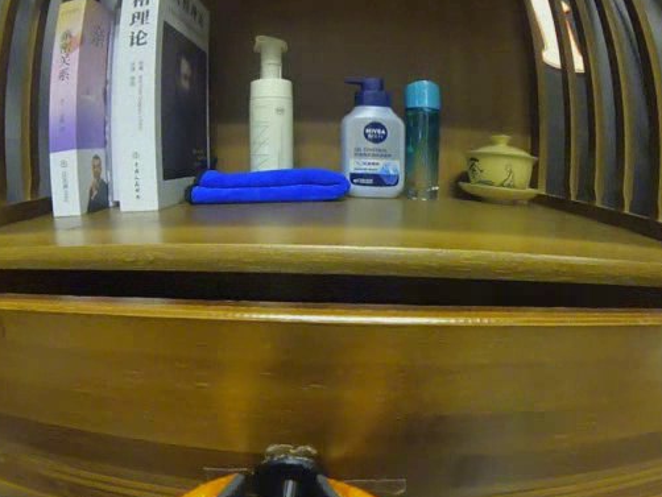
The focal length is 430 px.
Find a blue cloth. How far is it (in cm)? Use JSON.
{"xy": [296, 185], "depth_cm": 34.8}
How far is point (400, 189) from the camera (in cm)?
39.8
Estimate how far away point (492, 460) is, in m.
0.15
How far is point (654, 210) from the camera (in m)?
0.24
